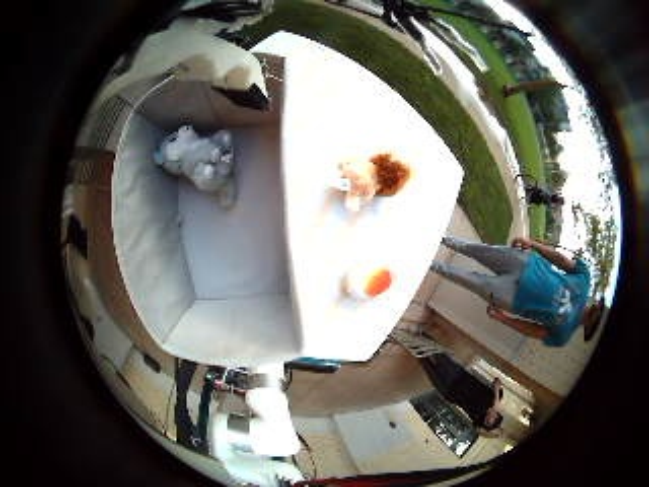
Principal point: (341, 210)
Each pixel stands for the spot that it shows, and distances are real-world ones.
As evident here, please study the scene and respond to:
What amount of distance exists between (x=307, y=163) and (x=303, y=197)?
2.57 inches

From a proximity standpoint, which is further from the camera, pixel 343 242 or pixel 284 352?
pixel 343 242

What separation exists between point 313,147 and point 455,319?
6.123 ft

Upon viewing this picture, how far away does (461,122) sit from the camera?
52.69 inches

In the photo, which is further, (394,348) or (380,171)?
(394,348)

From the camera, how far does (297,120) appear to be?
0.250 meters

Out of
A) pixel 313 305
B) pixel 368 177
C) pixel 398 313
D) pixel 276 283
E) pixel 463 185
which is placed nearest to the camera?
pixel 368 177

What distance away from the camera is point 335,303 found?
32.2 cm

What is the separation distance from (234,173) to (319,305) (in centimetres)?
31.1

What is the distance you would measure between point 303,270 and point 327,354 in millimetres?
271

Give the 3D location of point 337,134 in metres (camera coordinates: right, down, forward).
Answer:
(-0.003, -0.179, 0.277)

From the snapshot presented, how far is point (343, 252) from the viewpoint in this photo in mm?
313

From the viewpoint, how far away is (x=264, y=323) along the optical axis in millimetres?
188

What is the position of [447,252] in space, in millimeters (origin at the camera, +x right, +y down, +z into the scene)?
(1238, 322, 1503)

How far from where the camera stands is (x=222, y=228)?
0.744ft

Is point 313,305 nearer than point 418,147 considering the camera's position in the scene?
Yes

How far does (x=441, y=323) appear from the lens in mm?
1486

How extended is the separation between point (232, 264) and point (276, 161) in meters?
0.202

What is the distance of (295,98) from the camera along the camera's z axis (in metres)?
0.241

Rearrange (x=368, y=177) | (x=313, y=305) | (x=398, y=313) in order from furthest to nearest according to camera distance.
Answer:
(x=398, y=313), (x=313, y=305), (x=368, y=177)

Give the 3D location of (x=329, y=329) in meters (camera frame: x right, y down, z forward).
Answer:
(-0.023, 0.257, 0.328)

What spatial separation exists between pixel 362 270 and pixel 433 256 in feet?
0.870

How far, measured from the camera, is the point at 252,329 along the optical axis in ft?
0.571
